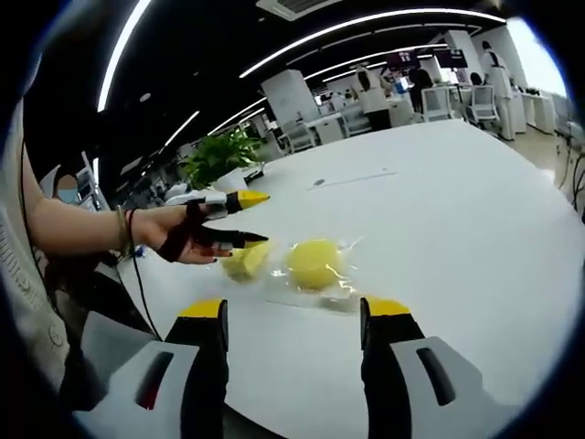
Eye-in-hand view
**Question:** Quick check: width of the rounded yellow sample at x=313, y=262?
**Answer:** approximately 2.8 inches

